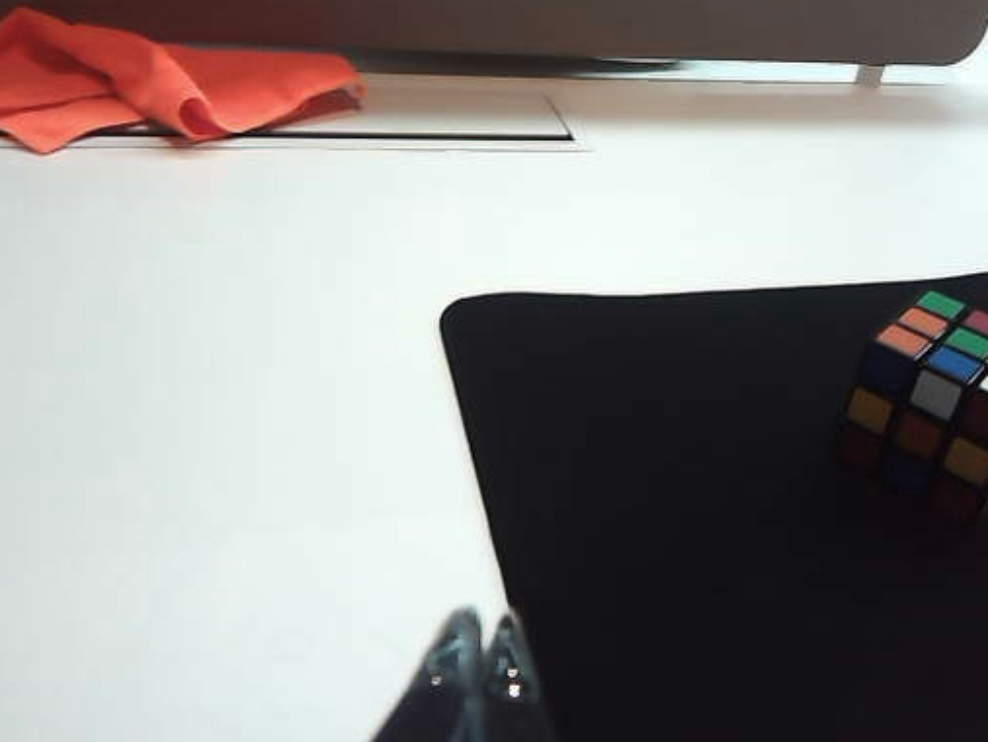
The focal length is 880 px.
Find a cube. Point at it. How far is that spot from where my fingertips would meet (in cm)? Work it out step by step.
Where the fingertips would meet: at (484, 648), depth ≈ 9.5 cm
Cube: at (955, 379), depth ≈ 31.2 cm
Ahead = object depth − fingertip depth = 31.2 − 9.5 = 21.7 cm
Right of the fingertips ≈ 14.4 cm
Down from the fingertips ≈ -0.8 cm
Straight-line distance = √(ahead² + right² + down²) = √(21.7² + 14.4² + (-0.8)²) = 26.1 cm
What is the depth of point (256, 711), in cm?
24.4
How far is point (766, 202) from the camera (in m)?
0.571
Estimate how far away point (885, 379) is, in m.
0.329
